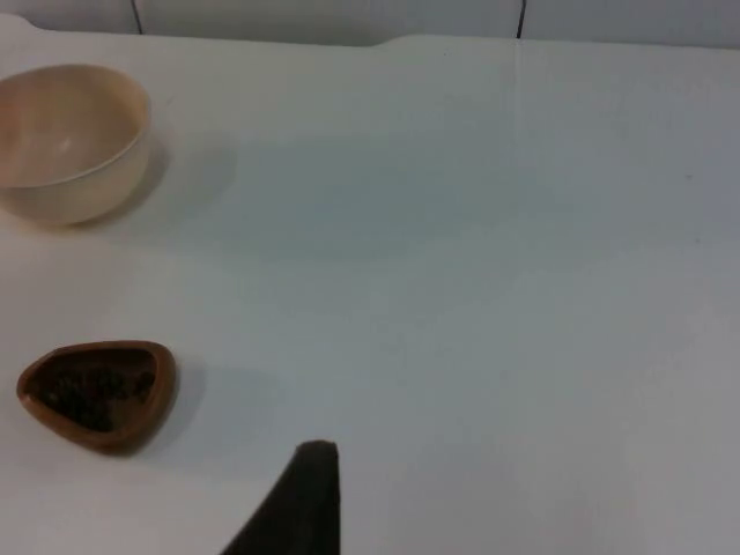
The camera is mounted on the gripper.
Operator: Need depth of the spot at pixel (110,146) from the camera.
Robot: About 590 millimetres from the camera.
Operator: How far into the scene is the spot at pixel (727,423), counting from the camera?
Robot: Close to 433 millimetres.
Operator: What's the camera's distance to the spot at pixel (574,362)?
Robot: Around 463 millimetres.
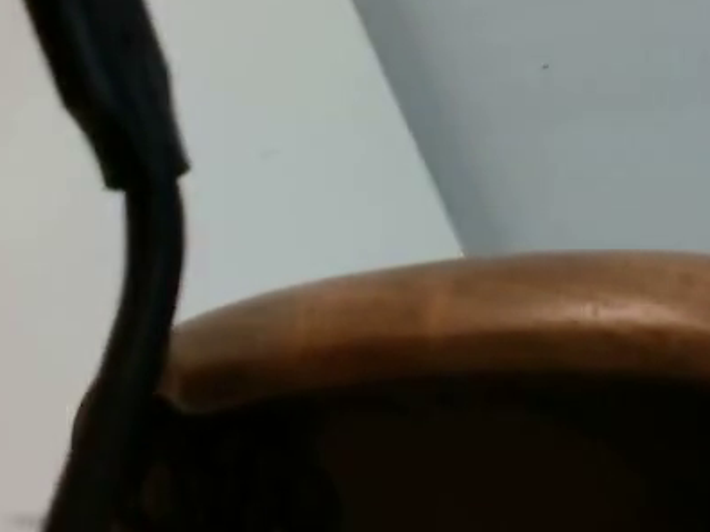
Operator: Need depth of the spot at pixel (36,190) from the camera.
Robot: About 396 millimetres from the camera.
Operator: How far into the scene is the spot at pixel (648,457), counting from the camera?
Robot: Close to 124 millimetres.
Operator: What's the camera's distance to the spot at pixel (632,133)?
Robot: Around 566 millimetres.
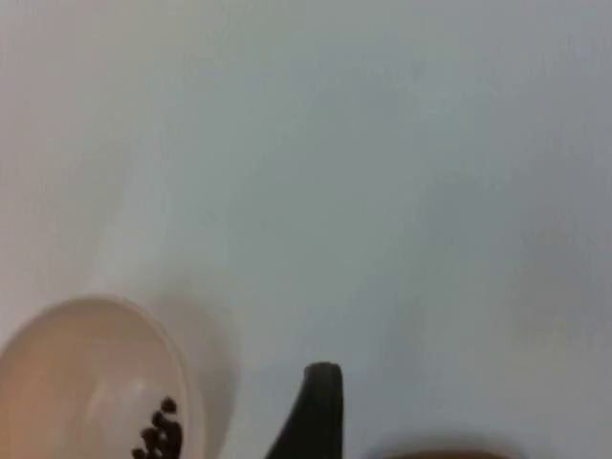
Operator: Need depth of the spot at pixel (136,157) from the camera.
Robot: About 440 millimetres from the camera.
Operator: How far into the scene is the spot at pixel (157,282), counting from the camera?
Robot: Close to 404 millimetres.
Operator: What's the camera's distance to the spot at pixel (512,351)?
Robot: Around 321 millimetres.
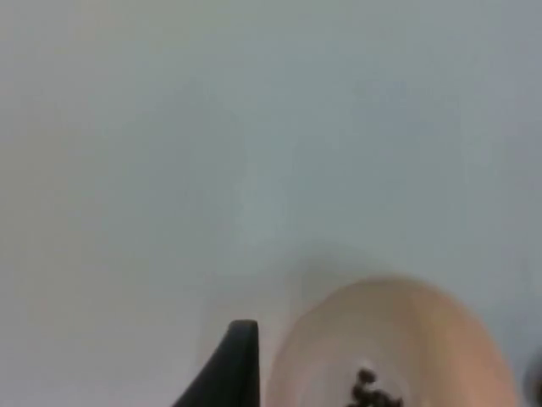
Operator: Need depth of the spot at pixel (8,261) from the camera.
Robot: About 297 millimetres from the camera.
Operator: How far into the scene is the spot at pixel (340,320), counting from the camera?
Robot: Close to 336 millimetres.
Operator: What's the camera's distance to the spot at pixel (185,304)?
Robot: Around 320 millimetres.
